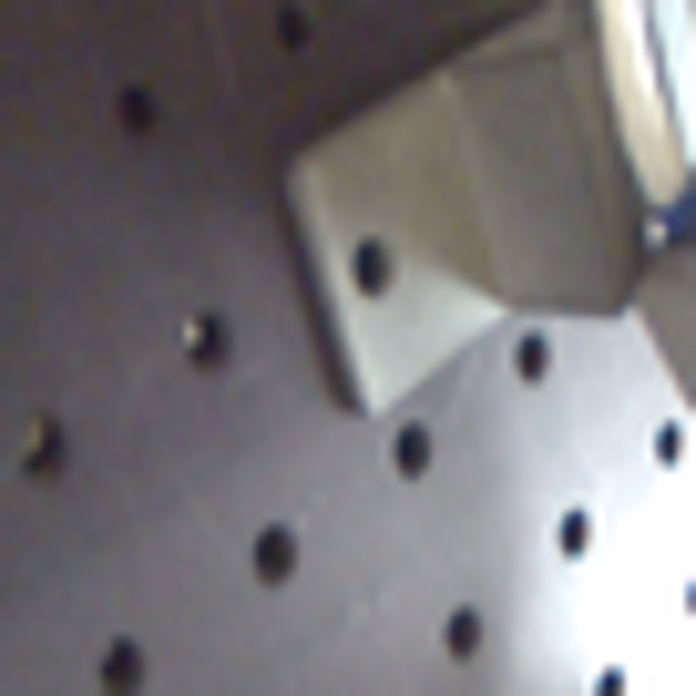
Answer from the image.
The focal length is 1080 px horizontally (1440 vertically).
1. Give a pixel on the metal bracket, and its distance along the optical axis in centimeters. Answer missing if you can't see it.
<465, 189>, 16 cm
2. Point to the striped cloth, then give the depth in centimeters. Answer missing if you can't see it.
missing
